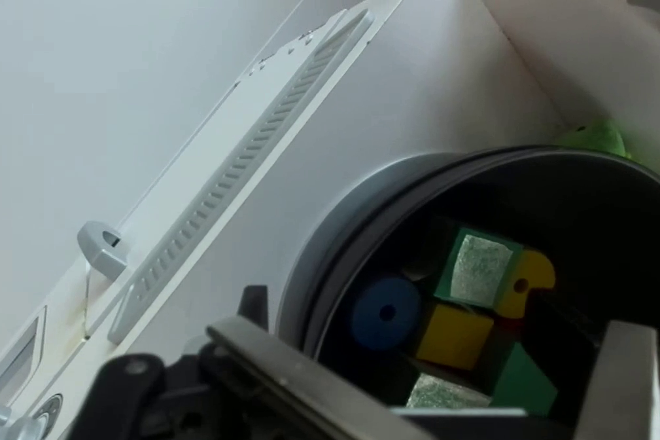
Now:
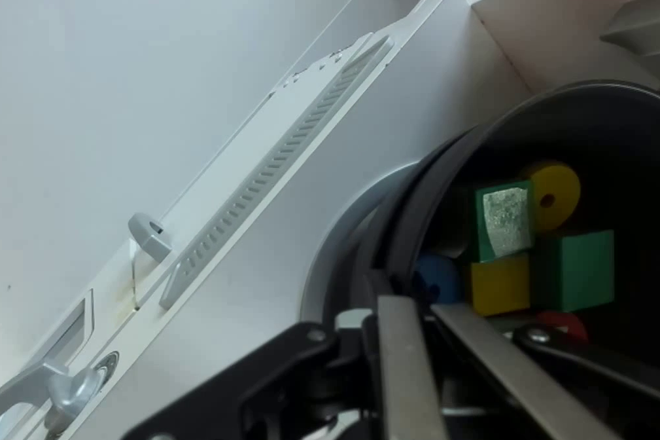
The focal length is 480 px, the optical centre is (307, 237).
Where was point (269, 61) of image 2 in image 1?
[234, 48]
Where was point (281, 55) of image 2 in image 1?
[246, 42]
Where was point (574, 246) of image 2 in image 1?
moved
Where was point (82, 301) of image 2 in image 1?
[35, 320]
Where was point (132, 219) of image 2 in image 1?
[82, 230]
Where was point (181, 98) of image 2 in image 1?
[138, 91]
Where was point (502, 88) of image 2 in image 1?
[500, 67]
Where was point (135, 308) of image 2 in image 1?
[85, 337]
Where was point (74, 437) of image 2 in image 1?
out of view
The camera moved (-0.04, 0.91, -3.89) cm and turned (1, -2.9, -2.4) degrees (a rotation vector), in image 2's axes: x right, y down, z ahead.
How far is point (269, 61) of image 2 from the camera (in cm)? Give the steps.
In image 1: (234, 48)
Lens distortion: small
Without the rotation = (234, 48) rotated by (-1, 2.9, 2.4) degrees = (267, 56)
Disparity in y = 56 - 61 = -5 px, too small to triangulate
Depth ~ 62.5 cm
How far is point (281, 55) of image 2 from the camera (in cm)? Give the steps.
In image 1: (246, 42)
Lens distortion: small
Without the rotation = (246, 42) rotated by (-1, 2.9, 2.4) degrees = (279, 51)
Disparity in y = 51 - 55 = -4 px, too small to triangulate
Depth ~ 62.9 cm
